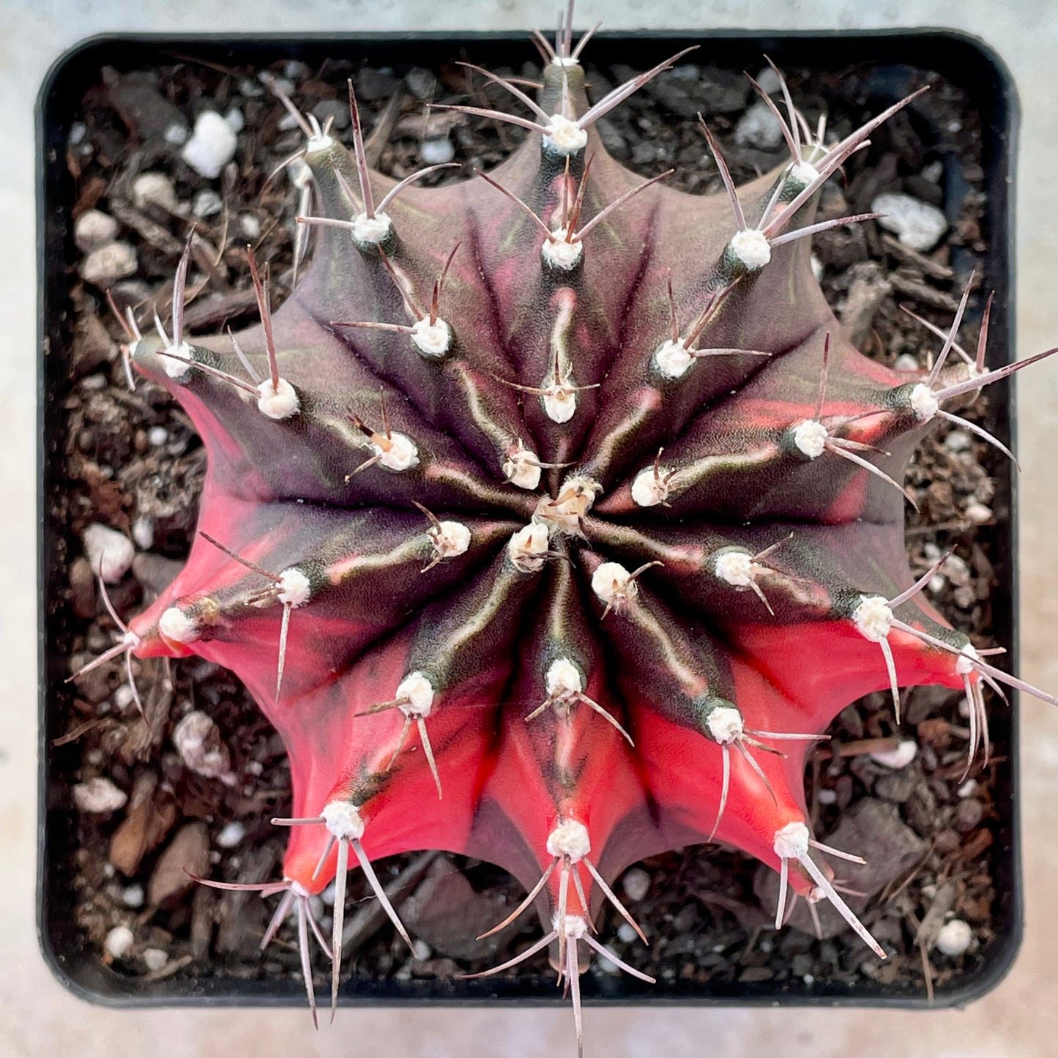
Using depth, how far is the black plastic pot at (x=430, y=53) from the white perlite at (x=910, y=219)? [millimeters] Tell me briefly. About 42 millimeters.
Using depth, how far is the point at (x=285, y=411) from the point at (x=844, y=734)? [millimeters] Tell me briefly. About 58 millimeters.
Using depth, how far is the point at (x=876, y=909) from the point at (x=858, y=813)? [millimeters] Tell me briefly. About 8 millimeters.
What distance is the point at (x=285, y=411) from the camera at? [millimeters] Tell me briefly. I'd say 97 millimeters.
The white perlite at (x=910, y=219) closer than 69 millimeters to the lens? no
What distance is the black plastic pot at (x=430, y=53) from the camera at? [millimeters] Tell me briefly. 132 millimeters, roughly.
What's the z-distance of the point at (x=844, y=734) from the camera? [millimeters] Tell me briefly. Its depth is about 131 millimeters.
